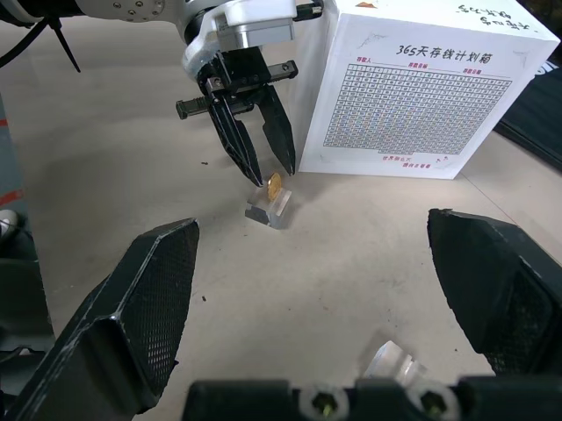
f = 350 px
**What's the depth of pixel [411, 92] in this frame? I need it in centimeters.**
27.7 centimeters

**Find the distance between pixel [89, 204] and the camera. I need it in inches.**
10.9 inches

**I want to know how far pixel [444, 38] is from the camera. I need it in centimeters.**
24.5 centimeters

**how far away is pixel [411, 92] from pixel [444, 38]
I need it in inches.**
1.7 inches

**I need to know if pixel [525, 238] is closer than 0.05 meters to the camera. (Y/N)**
N

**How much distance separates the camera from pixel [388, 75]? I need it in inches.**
10.4 inches

